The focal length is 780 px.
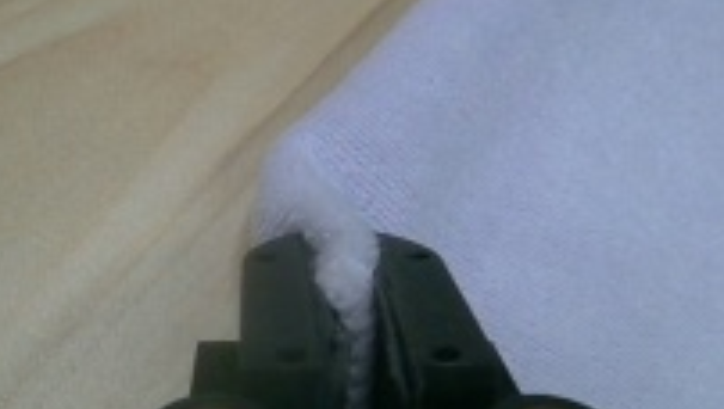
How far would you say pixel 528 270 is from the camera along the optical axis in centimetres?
13.6

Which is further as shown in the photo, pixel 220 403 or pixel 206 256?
pixel 206 256

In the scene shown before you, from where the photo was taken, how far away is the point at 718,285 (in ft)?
0.506

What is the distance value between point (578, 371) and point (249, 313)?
63 millimetres

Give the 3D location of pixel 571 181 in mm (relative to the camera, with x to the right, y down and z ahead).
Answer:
(40, -4, 160)

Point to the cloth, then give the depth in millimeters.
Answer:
(722, 127), 186 millimeters

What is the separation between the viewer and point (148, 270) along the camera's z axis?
115mm

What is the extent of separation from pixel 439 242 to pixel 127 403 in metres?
0.056

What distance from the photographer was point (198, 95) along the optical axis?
5.29 inches

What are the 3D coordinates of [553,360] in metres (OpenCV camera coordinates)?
(0.029, 0.024, 0.124)

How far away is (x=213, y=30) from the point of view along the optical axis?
0.143 metres

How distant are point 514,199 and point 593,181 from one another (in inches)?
0.91

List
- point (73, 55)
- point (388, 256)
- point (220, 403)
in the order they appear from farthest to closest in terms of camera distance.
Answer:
point (73, 55)
point (388, 256)
point (220, 403)

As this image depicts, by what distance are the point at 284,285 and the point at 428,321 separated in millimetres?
18

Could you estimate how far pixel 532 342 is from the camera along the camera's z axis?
0.125 m

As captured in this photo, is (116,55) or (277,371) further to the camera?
(116,55)

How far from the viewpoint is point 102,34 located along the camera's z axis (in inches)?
5.26

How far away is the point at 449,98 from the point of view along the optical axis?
0.155 metres
